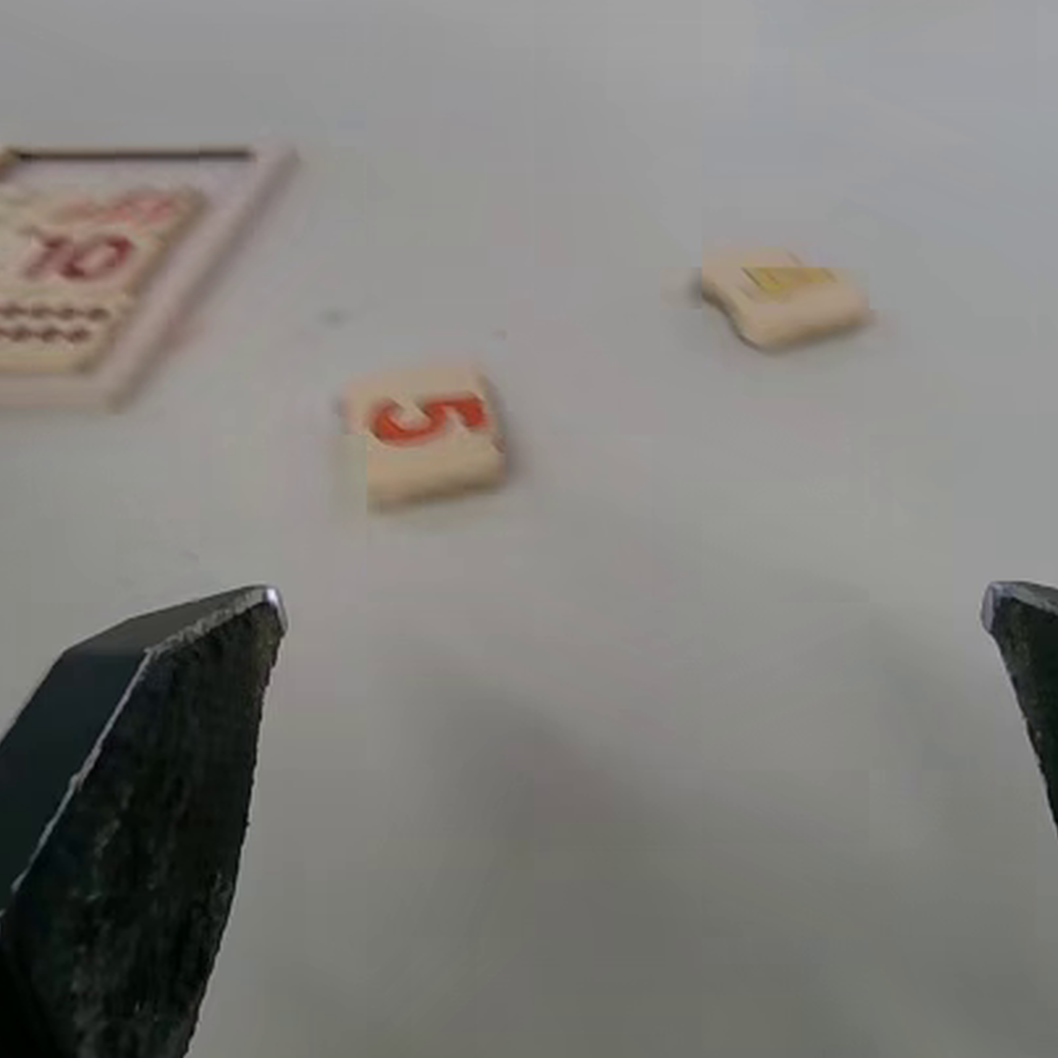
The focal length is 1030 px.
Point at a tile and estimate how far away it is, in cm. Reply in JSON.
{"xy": [425, 422], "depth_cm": 18.6}
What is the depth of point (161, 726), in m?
0.07
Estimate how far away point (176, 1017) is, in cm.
7.4
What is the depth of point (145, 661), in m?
0.07
